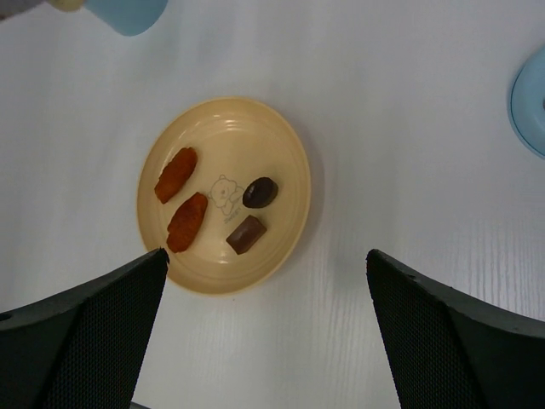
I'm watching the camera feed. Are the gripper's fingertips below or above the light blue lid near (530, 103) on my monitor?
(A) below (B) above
(A) below

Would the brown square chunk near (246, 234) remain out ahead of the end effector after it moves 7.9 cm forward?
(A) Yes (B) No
(A) Yes

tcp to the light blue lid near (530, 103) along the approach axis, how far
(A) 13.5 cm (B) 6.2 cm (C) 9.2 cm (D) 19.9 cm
(A) 13.5 cm

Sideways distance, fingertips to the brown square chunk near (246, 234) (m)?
Left: 0.020 m

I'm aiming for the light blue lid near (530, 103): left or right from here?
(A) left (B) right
(B) right

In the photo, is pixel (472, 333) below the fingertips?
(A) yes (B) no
(A) yes

